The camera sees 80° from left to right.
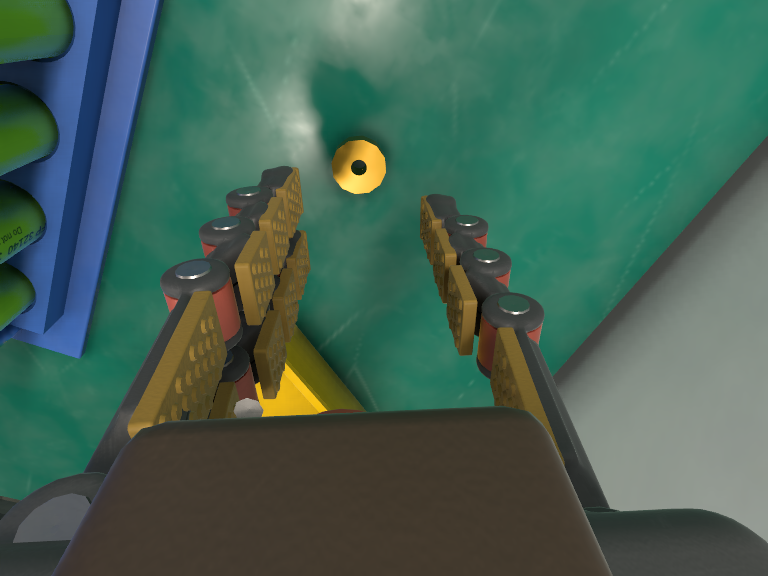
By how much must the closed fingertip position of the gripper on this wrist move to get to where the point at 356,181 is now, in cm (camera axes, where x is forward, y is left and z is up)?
(8.5, 0.7, 4.1)

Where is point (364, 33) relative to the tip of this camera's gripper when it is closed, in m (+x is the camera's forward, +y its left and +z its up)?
(0.060, 0.002, 0.110)

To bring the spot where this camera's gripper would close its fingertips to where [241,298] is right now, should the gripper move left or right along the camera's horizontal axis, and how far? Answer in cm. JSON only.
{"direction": "left", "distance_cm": 2.7}

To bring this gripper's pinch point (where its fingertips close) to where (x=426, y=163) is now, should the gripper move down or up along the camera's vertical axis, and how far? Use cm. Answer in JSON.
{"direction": "up", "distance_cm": 5.4}

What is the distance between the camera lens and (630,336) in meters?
0.316

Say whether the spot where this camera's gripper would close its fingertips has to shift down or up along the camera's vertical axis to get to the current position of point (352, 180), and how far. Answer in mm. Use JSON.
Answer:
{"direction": "up", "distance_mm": 42}

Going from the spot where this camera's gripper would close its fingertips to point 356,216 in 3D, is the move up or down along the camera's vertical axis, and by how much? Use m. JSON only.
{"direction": "up", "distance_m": 0.026}

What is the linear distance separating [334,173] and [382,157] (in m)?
0.028

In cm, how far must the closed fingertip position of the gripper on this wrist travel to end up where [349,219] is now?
11.4

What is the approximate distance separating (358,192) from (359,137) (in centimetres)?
2.9

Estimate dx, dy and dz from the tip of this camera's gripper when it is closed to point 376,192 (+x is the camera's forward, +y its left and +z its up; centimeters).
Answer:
(10.3, -0.3, 3.9)

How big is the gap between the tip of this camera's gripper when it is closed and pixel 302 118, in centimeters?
11.5

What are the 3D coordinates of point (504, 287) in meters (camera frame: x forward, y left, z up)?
(0.127, -0.034, 0.000)

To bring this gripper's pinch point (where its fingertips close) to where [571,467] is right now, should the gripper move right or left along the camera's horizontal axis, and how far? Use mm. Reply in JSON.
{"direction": "right", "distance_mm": 39}

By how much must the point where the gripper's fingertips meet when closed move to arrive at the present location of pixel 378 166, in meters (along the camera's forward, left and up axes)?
(0.081, -0.005, 0.049)

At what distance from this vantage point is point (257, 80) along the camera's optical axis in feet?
0.778

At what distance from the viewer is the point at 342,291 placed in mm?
305

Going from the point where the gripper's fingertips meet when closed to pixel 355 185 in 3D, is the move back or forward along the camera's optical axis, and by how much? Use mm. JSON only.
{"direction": "forward", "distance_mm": 86}

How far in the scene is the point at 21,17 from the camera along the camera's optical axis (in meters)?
0.167

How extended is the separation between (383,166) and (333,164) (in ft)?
0.089
